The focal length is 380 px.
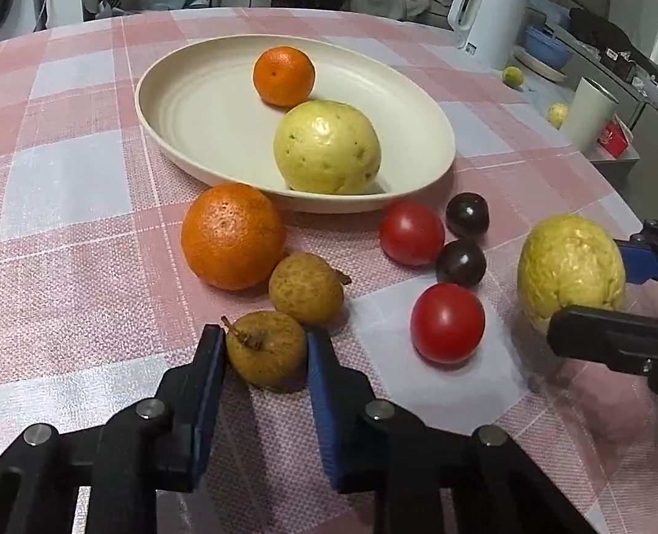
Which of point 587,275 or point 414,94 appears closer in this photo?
point 587,275

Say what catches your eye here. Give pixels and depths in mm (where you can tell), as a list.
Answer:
- brown fruit (306, 288): 131 mm
- white cup (591, 114)
- white kettle (490, 16): 677 mm
- pale yellow-green fruit (326, 147): 151 mm
- cream plate (153, 114)

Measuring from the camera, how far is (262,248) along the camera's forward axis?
135 millimetres

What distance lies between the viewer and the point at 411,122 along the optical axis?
0.25m

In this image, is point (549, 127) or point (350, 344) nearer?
point (350, 344)

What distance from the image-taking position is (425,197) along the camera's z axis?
8.57 inches

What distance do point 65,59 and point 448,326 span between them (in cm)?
36.9

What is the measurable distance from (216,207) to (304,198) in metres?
0.04

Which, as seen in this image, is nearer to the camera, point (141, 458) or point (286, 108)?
point (141, 458)

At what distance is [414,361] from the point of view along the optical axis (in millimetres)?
151

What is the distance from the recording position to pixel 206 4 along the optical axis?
4.203 feet

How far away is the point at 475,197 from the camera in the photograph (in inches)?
7.63

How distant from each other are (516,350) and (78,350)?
193 millimetres

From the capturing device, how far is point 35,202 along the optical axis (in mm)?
149

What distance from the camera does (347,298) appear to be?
162 millimetres

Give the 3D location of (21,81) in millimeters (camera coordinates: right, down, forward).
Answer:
(-257, -157, 211)

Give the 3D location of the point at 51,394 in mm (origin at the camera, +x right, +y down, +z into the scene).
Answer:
(-98, 49, 104)

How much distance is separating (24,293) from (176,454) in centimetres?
11.4
